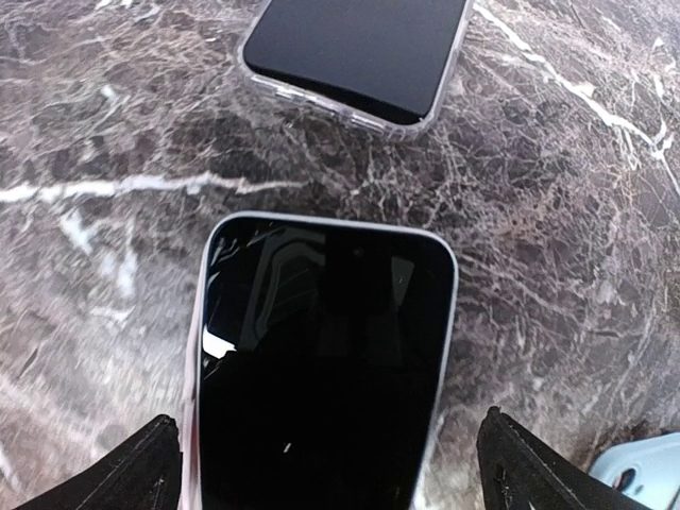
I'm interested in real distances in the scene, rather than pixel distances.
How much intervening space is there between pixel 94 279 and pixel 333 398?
9.4 centimetres

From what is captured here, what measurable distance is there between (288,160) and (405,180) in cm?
4.1

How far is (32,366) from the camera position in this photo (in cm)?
10.9

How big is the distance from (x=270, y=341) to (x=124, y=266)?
60 mm

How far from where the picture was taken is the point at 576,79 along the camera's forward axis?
5.18 inches

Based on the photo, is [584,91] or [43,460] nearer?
[43,460]

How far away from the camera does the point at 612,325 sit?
12.8cm

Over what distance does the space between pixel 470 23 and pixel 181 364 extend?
0.178 metres

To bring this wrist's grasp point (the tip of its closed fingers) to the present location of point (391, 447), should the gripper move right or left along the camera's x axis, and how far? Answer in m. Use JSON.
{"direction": "right", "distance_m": 0.020}

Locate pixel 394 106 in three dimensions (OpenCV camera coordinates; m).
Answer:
(0.022, -0.050, 0.114)

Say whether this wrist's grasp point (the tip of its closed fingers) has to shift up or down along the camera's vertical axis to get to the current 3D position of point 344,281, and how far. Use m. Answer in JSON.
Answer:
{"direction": "up", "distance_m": 0.045}

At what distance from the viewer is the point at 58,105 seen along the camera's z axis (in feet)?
0.374

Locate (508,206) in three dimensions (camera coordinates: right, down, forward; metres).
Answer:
(0.067, -0.019, 0.125)

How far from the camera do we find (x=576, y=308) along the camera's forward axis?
126 millimetres

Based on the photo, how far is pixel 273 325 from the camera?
103 mm

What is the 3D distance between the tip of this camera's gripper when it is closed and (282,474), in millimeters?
29

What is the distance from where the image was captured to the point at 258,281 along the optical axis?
10.2 centimetres

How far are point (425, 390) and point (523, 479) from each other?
1.73 inches

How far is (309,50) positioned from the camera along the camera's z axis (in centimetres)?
11.3

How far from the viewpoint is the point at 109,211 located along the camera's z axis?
0.376 feet

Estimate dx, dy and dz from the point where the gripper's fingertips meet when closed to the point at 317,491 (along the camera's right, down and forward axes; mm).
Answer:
(-5, 29, 14)

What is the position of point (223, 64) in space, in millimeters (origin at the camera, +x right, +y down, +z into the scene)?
(-40, -72, 120)
